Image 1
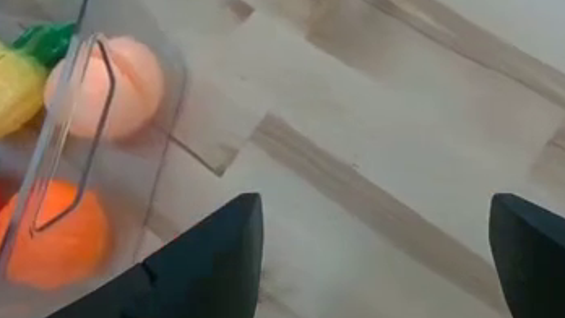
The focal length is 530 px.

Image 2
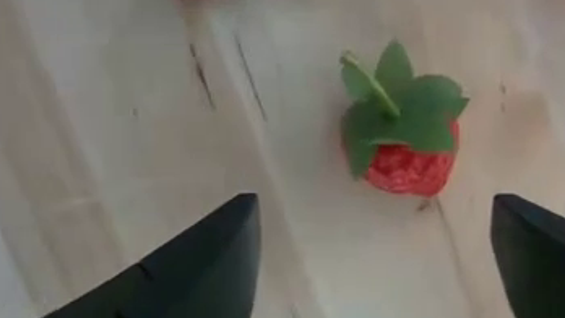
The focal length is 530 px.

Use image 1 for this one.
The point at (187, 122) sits 29.8cm from the camera.
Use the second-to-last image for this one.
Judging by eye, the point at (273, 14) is 29.8cm from the camera.
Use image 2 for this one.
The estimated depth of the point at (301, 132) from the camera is 15.4cm.
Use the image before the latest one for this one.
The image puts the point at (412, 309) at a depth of 25.0cm.
